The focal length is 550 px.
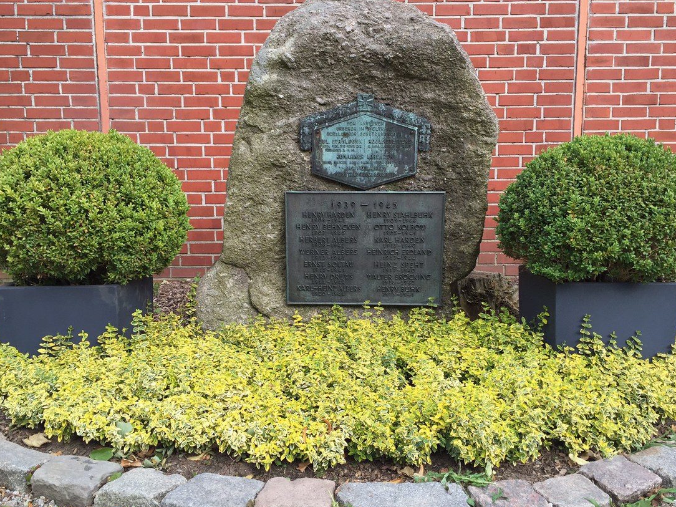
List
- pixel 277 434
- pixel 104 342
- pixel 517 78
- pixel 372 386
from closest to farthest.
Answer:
pixel 277 434
pixel 372 386
pixel 104 342
pixel 517 78

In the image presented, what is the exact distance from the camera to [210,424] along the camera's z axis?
8.10ft

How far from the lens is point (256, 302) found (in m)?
3.78

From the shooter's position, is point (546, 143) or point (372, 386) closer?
point (372, 386)

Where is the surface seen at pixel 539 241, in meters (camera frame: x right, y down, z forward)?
(1.18, -0.07, 3.22)

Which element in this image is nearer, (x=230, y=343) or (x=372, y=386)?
(x=372, y=386)

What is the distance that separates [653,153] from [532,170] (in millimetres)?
679

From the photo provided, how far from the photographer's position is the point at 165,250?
3.54 m

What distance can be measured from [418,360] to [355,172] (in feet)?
4.35

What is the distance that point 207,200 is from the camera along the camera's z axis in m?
5.27

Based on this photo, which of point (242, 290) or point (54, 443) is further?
point (242, 290)

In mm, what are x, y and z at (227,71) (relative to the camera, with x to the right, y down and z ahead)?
(-1015, -1680, 5054)

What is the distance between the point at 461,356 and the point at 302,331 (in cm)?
102

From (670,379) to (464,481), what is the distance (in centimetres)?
137

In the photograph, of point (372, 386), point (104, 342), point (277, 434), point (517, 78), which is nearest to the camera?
point (277, 434)

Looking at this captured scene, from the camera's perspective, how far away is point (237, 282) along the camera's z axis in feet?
12.4

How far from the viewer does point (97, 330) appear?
340 centimetres

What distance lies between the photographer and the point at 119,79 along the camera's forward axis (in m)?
5.06

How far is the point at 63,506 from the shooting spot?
227 centimetres

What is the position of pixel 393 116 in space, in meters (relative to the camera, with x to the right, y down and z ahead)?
(0.36, -0.90, 3.61)

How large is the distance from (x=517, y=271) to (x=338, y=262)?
2.45m

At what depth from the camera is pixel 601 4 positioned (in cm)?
499

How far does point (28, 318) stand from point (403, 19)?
2.98 metres
